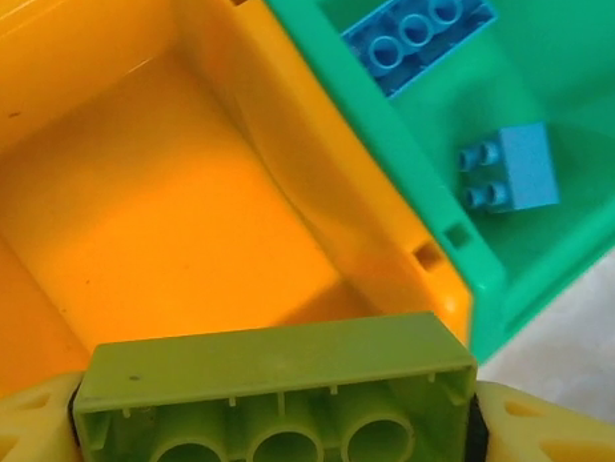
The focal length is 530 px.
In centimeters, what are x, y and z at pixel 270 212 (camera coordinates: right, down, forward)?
(-1.5, -0.8, 21.3)

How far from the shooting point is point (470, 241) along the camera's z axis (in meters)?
0.146

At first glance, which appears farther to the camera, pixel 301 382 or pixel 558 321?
pixel 558 321

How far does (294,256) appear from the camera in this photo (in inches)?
8.41

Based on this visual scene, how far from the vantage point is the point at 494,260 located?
147 mm

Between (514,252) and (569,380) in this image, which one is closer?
(514,252)

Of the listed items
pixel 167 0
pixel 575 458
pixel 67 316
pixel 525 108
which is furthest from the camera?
pixel 525 108

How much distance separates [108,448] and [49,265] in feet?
0.425

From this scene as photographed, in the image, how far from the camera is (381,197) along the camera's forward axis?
14.3 centimetres

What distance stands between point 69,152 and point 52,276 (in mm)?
48

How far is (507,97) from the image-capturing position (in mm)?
238

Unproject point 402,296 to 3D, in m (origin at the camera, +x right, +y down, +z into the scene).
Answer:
(0.030, 0.020, 0.167)

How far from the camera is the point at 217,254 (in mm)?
207

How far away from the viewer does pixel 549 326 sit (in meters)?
0.240

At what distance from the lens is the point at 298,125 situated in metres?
0.148

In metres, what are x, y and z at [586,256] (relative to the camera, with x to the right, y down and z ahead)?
(0.107, 0.010, 0.207)

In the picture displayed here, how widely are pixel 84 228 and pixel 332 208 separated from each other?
0.321 feet

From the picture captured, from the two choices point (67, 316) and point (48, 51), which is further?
point (67, 316)

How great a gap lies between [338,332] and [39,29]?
11.6 centimetres

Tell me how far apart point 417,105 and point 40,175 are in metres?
0.157

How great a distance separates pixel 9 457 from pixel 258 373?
37mm

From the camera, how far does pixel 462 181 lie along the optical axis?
9.05 inches

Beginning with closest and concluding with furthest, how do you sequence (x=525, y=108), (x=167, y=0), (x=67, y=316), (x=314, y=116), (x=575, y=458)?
(x=575, y=458), (x=314, y=116), (x=167, y=0), (x=67, y=316), (x=525, y=108)
